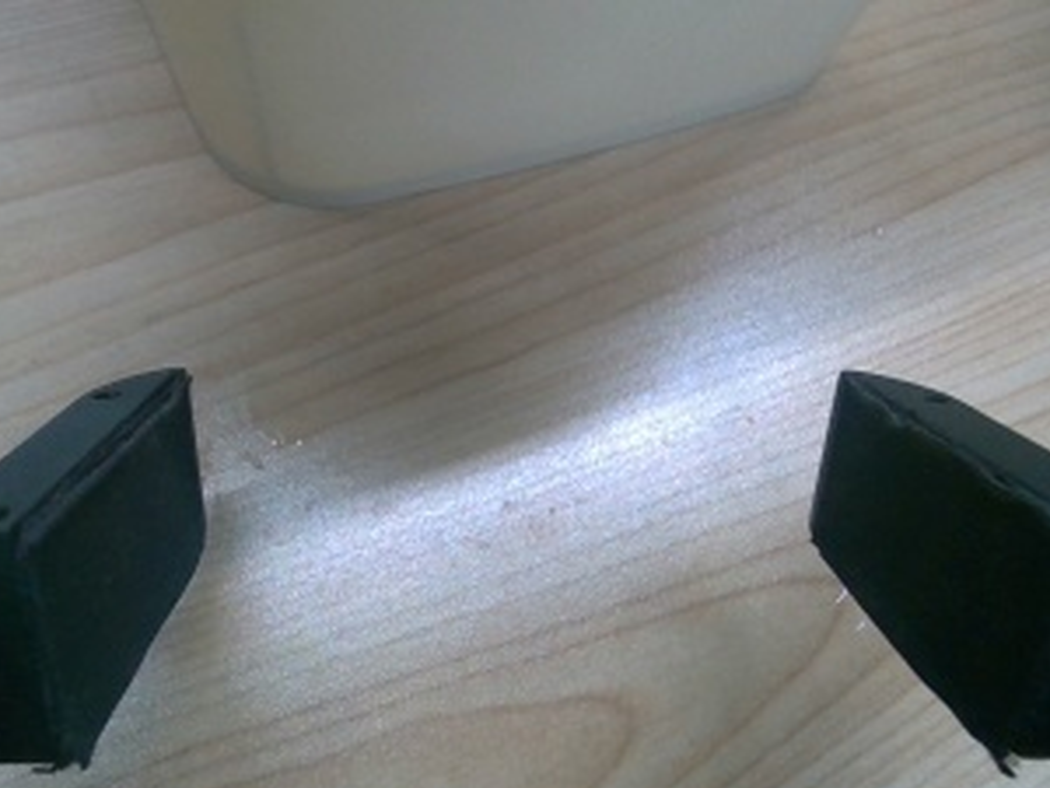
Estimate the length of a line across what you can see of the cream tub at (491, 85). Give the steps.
True size ≈ 11.7 cm
Opposite edges: (187, 103), (764, 103)
Apparent size = 764 - 187 = 577 px
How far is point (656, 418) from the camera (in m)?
0.132
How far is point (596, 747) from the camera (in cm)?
11.0
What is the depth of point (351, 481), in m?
0.122
